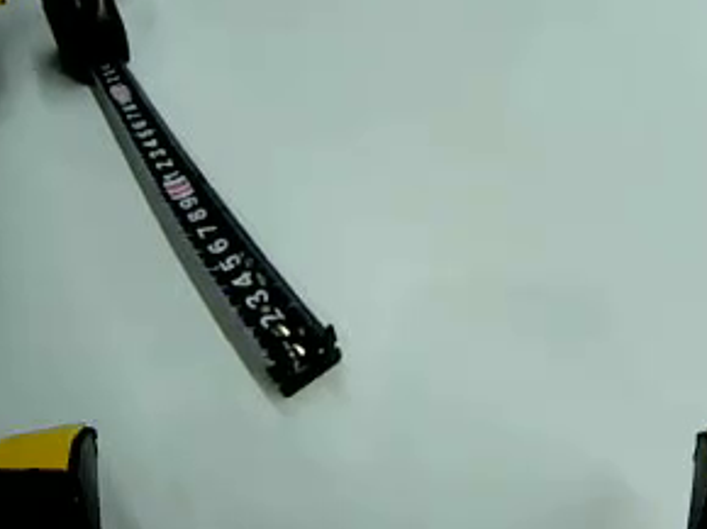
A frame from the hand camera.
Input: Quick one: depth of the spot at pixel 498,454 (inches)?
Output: 6.0 inches
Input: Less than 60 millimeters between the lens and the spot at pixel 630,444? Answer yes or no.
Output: no
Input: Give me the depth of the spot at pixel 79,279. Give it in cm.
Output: 20.2 centimeters
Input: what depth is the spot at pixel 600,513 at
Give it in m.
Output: 0.138 meters
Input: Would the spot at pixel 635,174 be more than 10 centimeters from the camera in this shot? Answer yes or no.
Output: yes
